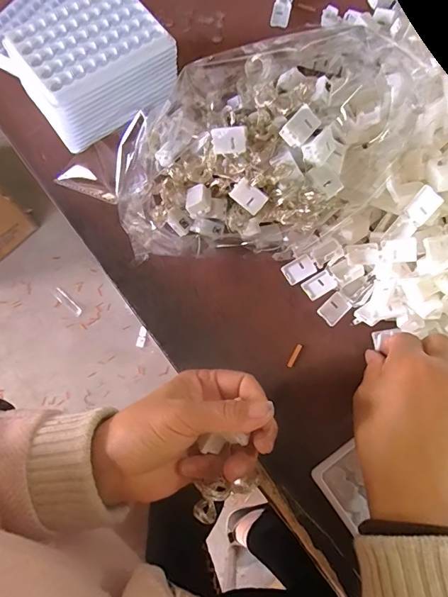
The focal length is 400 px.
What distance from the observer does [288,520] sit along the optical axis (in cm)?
31.5

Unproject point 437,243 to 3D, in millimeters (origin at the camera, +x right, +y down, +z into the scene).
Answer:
(173, -45, 324)

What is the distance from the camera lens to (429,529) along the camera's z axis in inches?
8.75

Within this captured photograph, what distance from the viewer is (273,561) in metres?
0.662

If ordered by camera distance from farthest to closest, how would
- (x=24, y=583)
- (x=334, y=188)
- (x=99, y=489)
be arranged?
(x=334, y=188) → (x=99, y=489) → (x=24, y=583)

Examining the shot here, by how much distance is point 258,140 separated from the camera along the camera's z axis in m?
0.312

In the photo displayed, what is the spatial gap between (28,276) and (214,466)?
1.024 m

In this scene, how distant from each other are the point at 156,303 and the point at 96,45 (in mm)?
243

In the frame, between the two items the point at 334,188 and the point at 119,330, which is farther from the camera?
the point at 119,330

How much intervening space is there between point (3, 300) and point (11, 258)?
12.4cm

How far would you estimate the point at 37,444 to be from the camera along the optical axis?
10.84 inches

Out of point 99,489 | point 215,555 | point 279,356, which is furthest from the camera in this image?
point 215,555

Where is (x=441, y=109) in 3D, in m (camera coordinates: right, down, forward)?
(0.183, -0.159, 0.337)

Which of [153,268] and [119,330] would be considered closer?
[153,268]

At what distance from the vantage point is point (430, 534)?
0.219m

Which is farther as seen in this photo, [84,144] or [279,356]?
[84,144]

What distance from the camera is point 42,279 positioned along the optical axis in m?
1.122

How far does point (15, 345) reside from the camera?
3.446ft

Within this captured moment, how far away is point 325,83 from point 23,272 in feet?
3.314

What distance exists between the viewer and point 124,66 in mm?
364

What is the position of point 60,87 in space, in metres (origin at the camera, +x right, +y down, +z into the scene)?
(-0.142, -0.183, 0.347)

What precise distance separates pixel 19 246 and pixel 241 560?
1001mm

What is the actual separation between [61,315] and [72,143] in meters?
0.798
